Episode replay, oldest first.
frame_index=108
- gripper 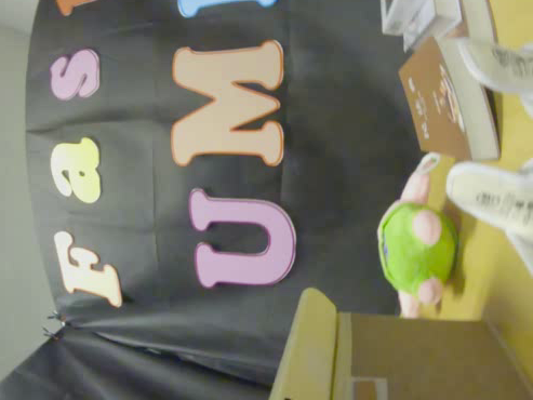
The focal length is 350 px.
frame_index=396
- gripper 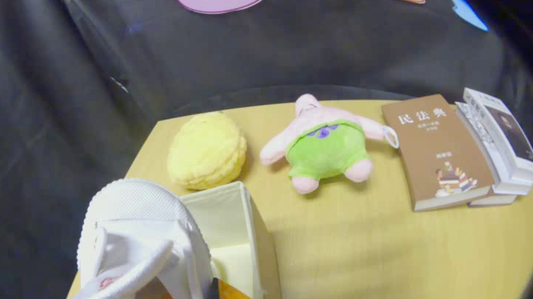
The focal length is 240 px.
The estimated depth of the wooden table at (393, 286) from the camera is 26.1 cm.
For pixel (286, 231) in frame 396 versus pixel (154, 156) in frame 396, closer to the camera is pixel (286, 231) in frame 396.
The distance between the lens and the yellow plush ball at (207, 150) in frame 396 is 40.8 cm.
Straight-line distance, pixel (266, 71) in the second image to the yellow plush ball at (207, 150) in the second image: 44.6 cm.
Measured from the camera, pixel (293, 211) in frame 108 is 96.9 cm away.
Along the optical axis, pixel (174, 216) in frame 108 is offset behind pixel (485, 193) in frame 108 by 91.9 cm.
